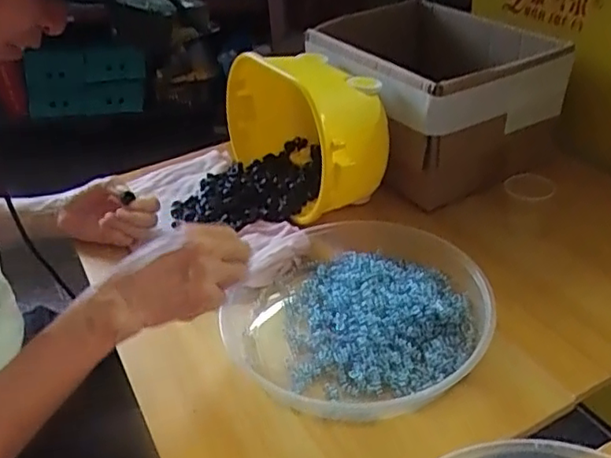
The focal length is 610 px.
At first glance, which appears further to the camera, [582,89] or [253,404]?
[582,89]

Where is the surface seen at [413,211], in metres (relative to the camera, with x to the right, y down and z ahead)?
(0.123, -0.020, 0.698)

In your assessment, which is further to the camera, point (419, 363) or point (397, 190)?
point (397, 190)

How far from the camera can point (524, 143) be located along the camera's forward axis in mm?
720

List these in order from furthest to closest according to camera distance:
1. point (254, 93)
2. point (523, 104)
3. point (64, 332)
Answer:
point (254, 93) → point (523, 104) → point (64, 332)

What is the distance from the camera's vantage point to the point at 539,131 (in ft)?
2.364

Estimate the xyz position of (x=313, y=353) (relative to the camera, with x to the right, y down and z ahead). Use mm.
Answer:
(7, 107, 526)

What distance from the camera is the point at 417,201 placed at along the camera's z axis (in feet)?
2.288

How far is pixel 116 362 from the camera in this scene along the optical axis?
0.522 metres

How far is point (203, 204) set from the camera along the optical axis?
72.4 cm

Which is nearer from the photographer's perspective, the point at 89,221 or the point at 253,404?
the point at 253,404

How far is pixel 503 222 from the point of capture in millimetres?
643

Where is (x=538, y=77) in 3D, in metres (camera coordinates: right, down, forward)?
(0.251, -0.164, 0.664)

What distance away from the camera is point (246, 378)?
51.1 centimetres

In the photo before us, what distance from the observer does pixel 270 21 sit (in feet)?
5.789

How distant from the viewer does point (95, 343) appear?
0.446 meters

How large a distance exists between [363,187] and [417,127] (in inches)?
3.40

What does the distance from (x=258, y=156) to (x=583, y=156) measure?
0.411 metres

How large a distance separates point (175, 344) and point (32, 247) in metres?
0.275

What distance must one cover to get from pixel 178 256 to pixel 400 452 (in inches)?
8.74

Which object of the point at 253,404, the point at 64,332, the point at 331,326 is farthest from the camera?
the point at 331,326

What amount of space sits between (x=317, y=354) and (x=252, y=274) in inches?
4.81

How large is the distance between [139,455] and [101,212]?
26.4cm
